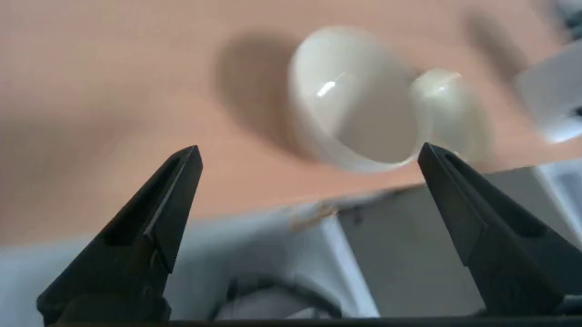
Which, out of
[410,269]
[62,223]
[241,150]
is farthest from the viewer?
[410,269]

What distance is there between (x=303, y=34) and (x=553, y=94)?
0.456 m

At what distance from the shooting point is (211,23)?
29.7 centimetres

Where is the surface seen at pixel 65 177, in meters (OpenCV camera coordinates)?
(-0.143, 0.007, 0.188)

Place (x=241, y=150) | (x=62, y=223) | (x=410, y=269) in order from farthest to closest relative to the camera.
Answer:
(x=410, y=269) → (x=241, y=150) → (x=62, y=223)

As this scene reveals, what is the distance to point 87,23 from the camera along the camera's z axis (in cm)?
23.8

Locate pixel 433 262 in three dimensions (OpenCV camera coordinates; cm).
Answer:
(36.7, 24.2, 75.0)

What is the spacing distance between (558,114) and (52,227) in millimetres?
693

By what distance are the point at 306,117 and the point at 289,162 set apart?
48mm

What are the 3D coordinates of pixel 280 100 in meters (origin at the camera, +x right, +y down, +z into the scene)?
(-0.009, -0.066, 0.294)

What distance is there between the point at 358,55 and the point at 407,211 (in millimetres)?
591

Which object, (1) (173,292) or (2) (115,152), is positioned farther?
(1) (173,292)

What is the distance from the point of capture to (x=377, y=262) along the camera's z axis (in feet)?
3.038

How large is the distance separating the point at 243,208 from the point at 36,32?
201 mm

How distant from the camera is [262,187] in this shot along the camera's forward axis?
24.6 cm

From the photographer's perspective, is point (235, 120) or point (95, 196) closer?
point (95, 196)

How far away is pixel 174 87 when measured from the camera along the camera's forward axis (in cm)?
24.8

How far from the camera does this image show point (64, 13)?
233mm

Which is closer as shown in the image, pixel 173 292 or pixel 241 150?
pixel 241 150

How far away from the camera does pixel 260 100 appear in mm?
283

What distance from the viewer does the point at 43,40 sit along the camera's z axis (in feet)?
0.712

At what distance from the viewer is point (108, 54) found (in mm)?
235

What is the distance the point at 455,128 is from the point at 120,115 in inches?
16.29
